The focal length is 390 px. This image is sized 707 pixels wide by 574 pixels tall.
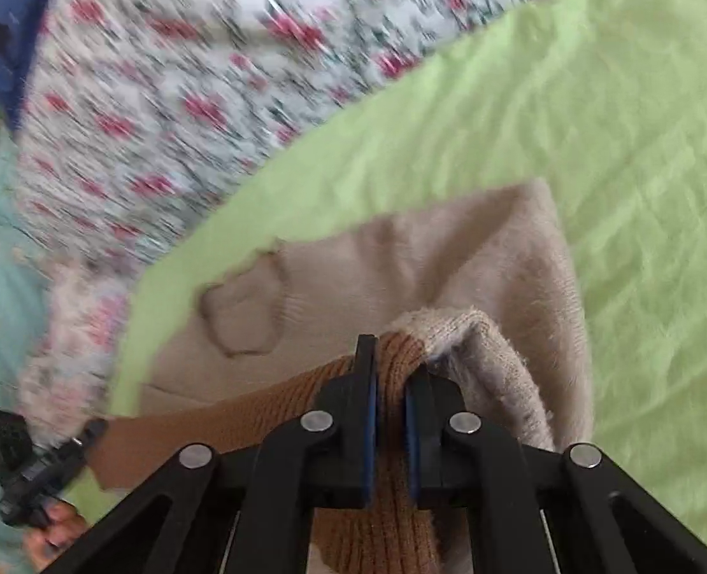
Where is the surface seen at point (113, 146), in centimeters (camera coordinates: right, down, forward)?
(-29.3, -15.7, 38.2)

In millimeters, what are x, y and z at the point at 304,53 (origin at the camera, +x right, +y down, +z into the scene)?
(-47, -203, 296)

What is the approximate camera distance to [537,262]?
0.150m

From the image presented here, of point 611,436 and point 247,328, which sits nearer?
point 611,436

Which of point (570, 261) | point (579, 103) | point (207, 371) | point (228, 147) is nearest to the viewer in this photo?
point (570, 261)

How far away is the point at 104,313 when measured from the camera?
0.609 metres

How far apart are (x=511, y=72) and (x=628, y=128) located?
4.11 inches

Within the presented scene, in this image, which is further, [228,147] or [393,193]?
[228,147]

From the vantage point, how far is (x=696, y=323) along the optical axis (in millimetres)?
101

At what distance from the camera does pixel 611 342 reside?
0.421ft

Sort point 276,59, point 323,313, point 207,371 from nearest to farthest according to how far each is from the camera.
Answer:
point 323,313, point 276,59, point 207,371

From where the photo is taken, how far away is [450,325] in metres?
0.115

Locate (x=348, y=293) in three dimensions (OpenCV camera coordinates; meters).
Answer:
(-0.003, 0.004, 0.250)

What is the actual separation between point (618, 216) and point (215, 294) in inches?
13.45

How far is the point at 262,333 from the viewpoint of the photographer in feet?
1.008

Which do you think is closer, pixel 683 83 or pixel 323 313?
pixel 683 83

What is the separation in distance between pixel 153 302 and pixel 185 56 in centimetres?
36.4

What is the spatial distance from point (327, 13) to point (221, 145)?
0.651 feet

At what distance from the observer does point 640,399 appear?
111 millimetres

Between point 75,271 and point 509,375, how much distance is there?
0.800 metres

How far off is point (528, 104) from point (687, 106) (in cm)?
9.8

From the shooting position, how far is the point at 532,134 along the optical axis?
0.614ft

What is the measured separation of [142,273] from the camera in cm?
61.7
